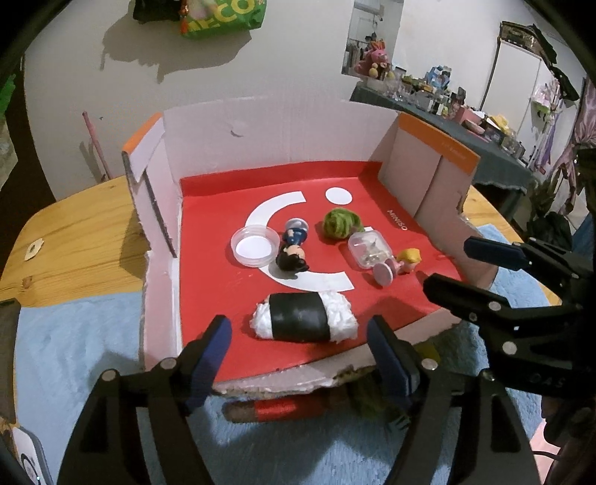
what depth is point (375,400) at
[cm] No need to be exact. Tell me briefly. 11 cm or so.
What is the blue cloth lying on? A wooden table
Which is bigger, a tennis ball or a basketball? A basketball is bigger than a tennis ball.
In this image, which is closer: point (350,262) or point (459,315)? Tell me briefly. Point (459,315) is in front.
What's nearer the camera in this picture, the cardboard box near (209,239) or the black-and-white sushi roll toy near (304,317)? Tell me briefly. The black-and-white sushi roll toy, it seems.
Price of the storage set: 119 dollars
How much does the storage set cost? The storage set costs 119 dollars.
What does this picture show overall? A black gripper reaches toward an open cardboard box with a red bottom holding several small toys and containers, set on a table partly covered by a blue cloth.
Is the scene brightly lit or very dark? Brightly lit
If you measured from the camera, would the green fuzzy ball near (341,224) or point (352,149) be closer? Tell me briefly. The green fuzzy ball near (341,224), by the look of it.
